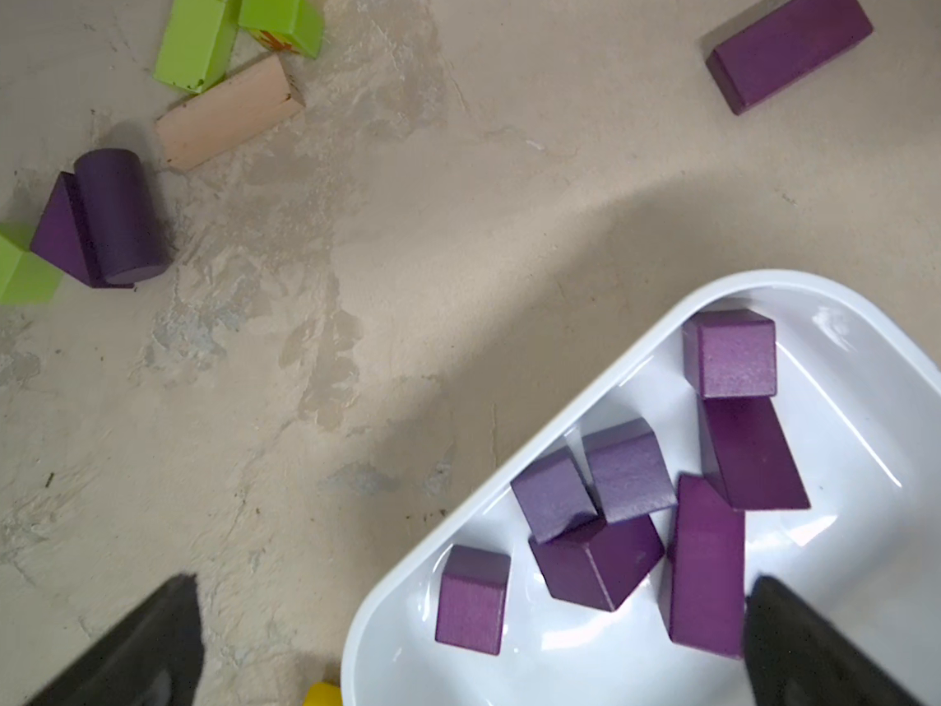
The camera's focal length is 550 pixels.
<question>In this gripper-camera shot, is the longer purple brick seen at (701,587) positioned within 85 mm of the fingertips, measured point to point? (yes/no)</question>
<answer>No.</answer>
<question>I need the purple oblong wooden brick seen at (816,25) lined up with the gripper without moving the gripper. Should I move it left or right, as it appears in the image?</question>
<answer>Left.</answer>
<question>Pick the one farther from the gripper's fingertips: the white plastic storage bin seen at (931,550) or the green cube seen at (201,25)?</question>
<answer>The green cube.</answer>
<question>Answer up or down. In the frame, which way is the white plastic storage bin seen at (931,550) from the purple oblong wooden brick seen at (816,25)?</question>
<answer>Down.</answer>
